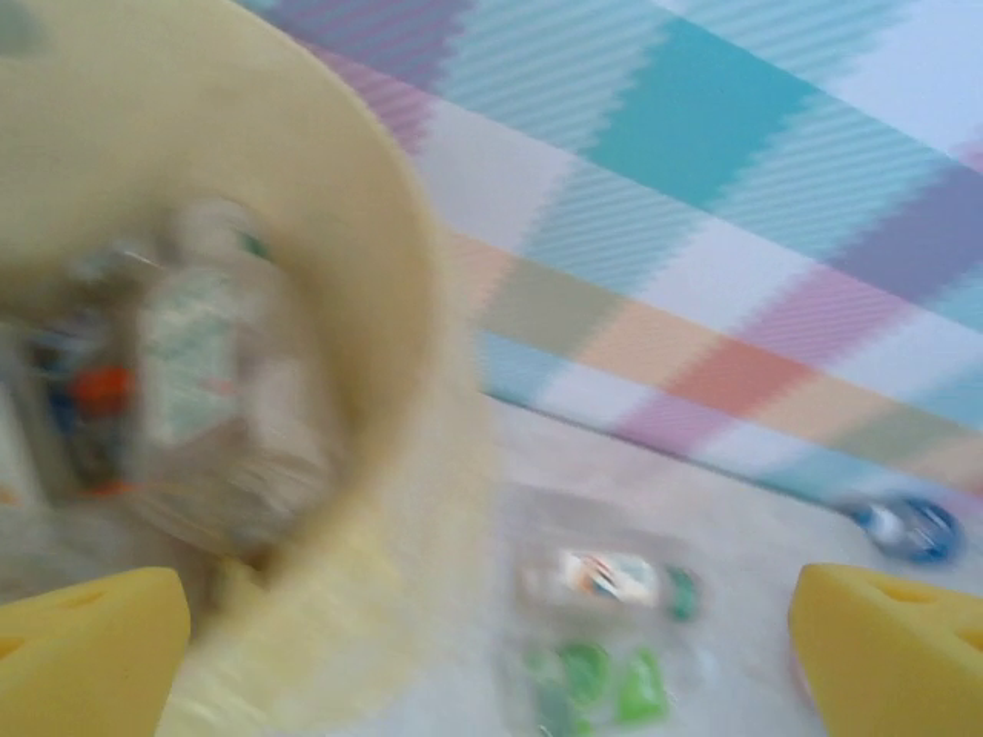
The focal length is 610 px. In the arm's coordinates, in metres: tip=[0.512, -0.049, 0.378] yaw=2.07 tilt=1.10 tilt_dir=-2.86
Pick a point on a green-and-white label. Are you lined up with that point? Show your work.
Green-and-white label: at (189, 318)
Spot straight below the gripper: (364, 671)
Error right in the image ≈ -0.070 m
Error up in the image ≈ 0.112 m
Image right, in the arm's axes = (cos(yaw), sin(yaw)) = (cos(2.07), sin(2.07)) = (-0.479, 0.878)
Image up, in the arm's axes = (-sin(yaw), cos(yaw)) = (-0.878, -0.479)
Move = error right × image right + error up × image up = -0.070 × (-0.479, 0.878) + 0.112 × (-0.878, -0.479) = (-0.065, -0.115) m
Goal = tip + move = (0.512, -0.049) + (-0.065, -0.115) = (0.447, -0.164) m
Length of the move = √((-0.065)² + (-0.115)²) = 0.132 m
Lined up (within 0.02 m)? 0.132 ≥ 0.02, so no
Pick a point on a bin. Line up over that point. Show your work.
Bin: at (142, 106)
Spot straight below the gripper: (364, 671)
Error right in the image ≈ -0.114 m
Error up in the image ≈ 0.216 m
Image right, in the arm's axes = (cos(yaw), sin(yaw)) = (cos(2.07), sin(2.07)) = (-0.479, 0.878)
Image up, in the arm's axes = (-sin(yaw), cos(yaw)) = (-0.878, -0.479)
Move = error right × image right + error up × image up = -0.114 × (-0.479, 0.878) + 0.216 × (-0.878, -0.479) = (-0.135, -0.204) m
Goal = tip + move = (0.512, -0.049) + (-0.135, -0.204) = (0.377, -0.253) m
Length of the move = √((-0.135)² + (-0.204)²) = 0.245 m
Lined up already (within 0.02 m)? 0.245 ≥ 0.02, so no
